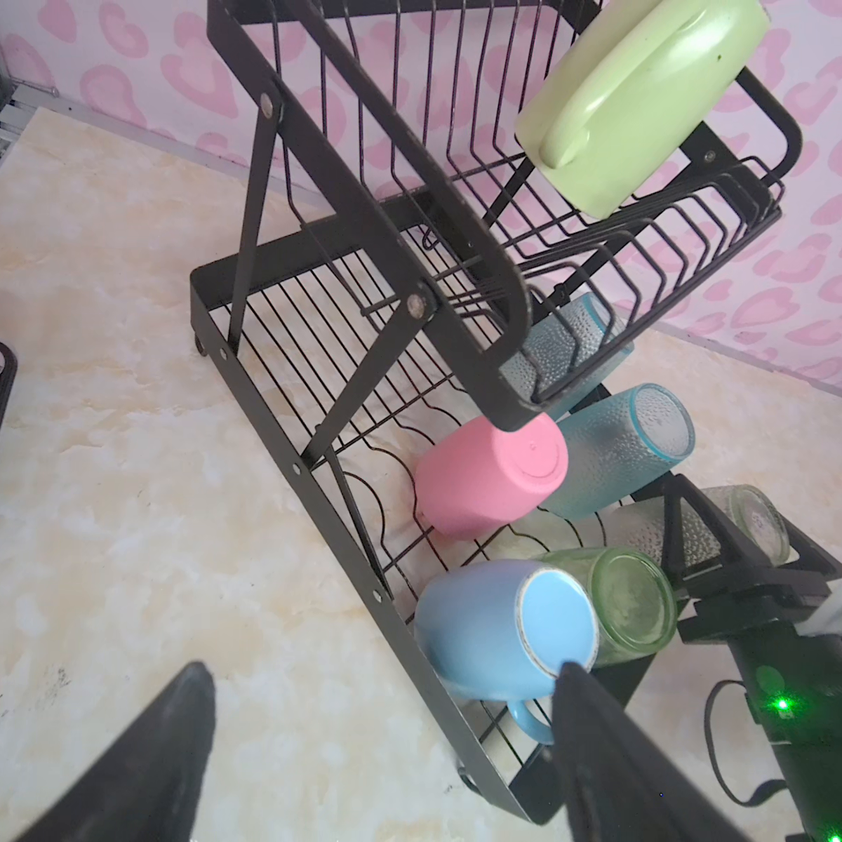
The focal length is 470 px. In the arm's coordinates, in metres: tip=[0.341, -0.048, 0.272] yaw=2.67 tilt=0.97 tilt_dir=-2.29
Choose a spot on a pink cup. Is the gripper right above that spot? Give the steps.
Pink cup: pixel (488, 475)
Going straight down, the gripper lands at: (244, 679)
Error right in the image ≈ 0.130 m
Error up in the image ≈ 0.109 m
Image right, in the arm's axes = (cos(yaw), sin(yaw)) = (cos(2.67), sin(2.67)) = (-0.891, 0.454)
Image up, in the arm's axes = (-sin(yaw), cos(yaw)) = (-0.454, -0.891)
Move = error right × image right + error up × image up = 0.130 × (-0.891, 0.454) + 0.109 × (-0.454, -0.891) = (-0.165, -0.038) m
Goal = tip + move = (0.341, -0.048) + (-0.165, -0.038) = (0.176, -0.086) m
Length of the move = √((-0.165)² + (-0.038)²) = 0.169 m
Lined up (within 0.02 m)? 0.169 ≥ 0.02, so no
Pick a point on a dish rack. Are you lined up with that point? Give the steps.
Dish rack: pixel (337, 317)
Going straight down, the gripper lands at: (244, 679)
Error right in the image ≈ 0.051 m
Error up in the image ≈ 0.279 m
Image right, in the arm's axes = (cos(yaw), sin(yaw)) = (cos(2.67), sin(2.67)) = (-0.891, 0.454)
Image up, in the arm's axes = (-sin(yaw), cos(yaw)) = (-0.454, -0.891)
Move = error right × image right + error up × image up = 0.051 × (-0.891, 0.454) + 0.279 × (-0.454, -0.891) = (-0.172, -0.225) m
Goal = tip + move = (0.341, -0.048) + (-0.172, -0.225) = (0.169, -0.273) m
Length of the move = √((-0.172)² + (-0.225)²) = 0.283 m
Lined up (within 0.02 m)? 0.283 ≥ 0.02, so no
